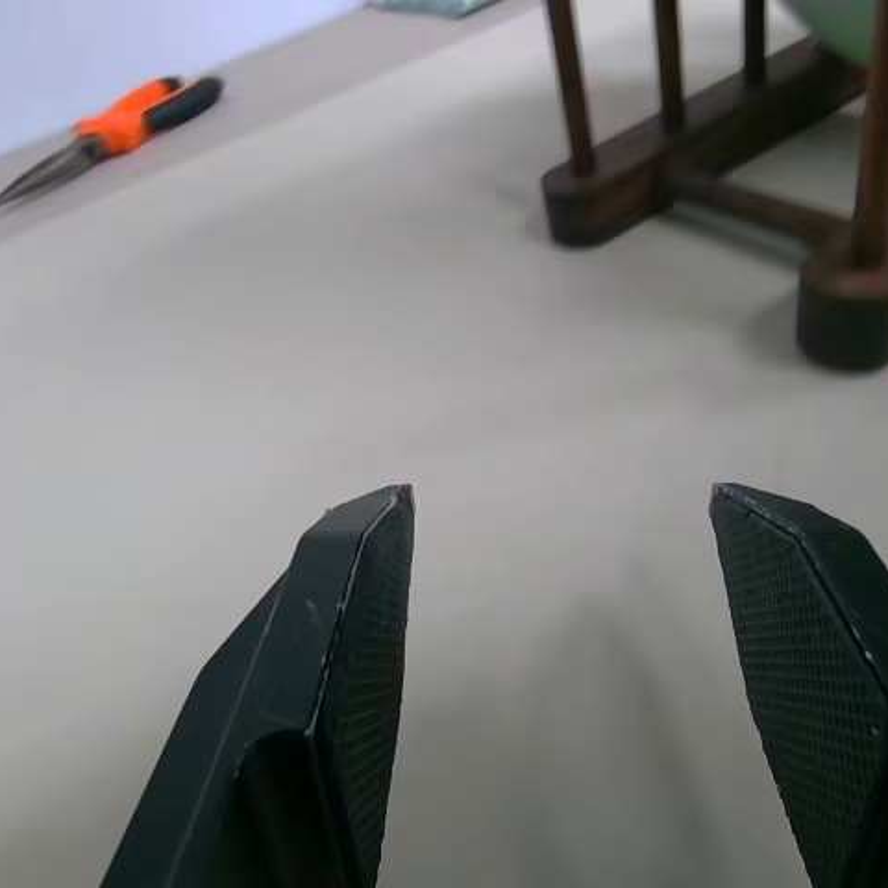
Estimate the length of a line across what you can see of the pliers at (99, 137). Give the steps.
True span ~ 13.3 cm
Edge pixels: (10, 185), (211, 78)
Apparent span = sqrt((211 - 10)**2 + (185 - 78)**2) = 228 px
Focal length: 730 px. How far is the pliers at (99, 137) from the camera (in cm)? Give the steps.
Depth = focal length * true span / apparent span = 730 * 13.3 / 228 = 42.6 cm
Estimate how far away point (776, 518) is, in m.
0.09
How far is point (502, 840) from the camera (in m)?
0.10
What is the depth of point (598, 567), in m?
0.13
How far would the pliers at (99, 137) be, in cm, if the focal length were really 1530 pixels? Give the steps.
Depth = focal length * true span / apparent span = 1530 * 13.3 / 228 = 89.2 cm
